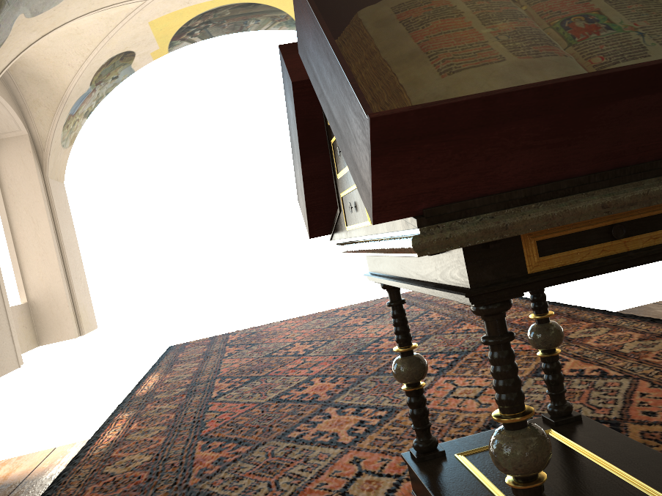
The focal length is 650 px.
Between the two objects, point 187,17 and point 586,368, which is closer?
point 586,368

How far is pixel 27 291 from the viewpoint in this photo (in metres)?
16.4

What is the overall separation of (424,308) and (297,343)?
1.80m

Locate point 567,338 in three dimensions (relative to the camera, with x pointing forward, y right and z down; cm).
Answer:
(512, 188, 72)

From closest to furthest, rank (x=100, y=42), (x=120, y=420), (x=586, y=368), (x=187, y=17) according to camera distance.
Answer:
(x=586, y=368) → (x=120, y=420) → (x=100, y=42) → (x=187, y=17)

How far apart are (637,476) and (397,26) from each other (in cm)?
171

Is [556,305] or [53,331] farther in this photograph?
[53,331]

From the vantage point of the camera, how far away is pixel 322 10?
159cm

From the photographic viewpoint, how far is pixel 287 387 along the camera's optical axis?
5.51 meters

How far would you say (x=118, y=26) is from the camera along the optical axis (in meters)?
15.4

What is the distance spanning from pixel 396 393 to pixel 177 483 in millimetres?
1653

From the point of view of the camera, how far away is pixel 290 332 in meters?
8.97

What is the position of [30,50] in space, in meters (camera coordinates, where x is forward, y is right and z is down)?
(14.94, -6.77, -4.46)

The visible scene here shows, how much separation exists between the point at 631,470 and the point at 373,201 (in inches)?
61.5

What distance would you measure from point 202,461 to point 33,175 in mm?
14422

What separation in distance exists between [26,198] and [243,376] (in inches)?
483

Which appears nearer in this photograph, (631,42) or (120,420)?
(631,42)

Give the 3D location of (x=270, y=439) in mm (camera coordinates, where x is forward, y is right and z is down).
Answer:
(4128, -389, 1228)

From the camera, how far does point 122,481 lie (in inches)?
154

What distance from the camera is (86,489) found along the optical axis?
391 centimetres

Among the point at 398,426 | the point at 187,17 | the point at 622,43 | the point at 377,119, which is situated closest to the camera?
the point at 377,119

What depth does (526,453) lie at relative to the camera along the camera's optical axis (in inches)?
61.5

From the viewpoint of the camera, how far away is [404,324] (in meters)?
2.76
